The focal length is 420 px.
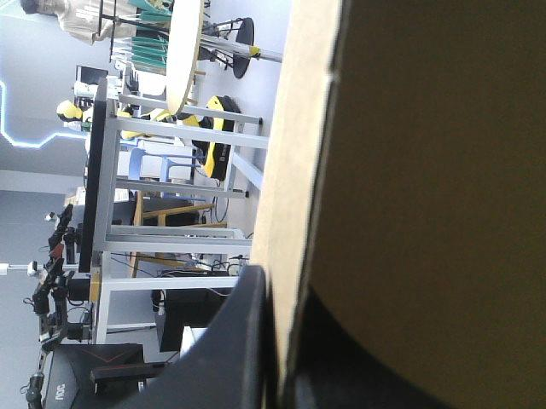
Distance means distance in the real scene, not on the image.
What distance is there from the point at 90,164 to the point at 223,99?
1921 mm

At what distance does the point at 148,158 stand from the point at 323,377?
4.352m

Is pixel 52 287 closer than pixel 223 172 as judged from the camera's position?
Yes

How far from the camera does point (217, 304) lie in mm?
2596

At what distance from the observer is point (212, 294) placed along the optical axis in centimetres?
259.4

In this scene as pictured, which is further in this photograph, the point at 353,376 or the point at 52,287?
the point at 52,287

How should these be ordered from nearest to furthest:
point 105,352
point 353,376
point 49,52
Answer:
point 353,376, point 105,352, point 49,52

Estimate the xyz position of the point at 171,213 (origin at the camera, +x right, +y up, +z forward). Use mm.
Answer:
(-826, -253, 3570)

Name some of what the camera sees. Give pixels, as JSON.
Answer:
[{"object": "board", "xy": [426, 170]}]

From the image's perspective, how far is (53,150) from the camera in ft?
16.599

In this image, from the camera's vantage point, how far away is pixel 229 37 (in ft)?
12.209

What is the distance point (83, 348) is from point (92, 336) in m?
0.273

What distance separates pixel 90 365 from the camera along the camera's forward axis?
194.8 centimetres

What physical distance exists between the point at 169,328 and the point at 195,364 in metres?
2.646

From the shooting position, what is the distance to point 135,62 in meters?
3.402

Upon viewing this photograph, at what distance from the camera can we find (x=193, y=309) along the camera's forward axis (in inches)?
99.92

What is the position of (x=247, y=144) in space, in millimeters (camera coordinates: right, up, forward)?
(-108, 195, 2089)

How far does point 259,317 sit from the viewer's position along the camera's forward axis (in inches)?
3.47
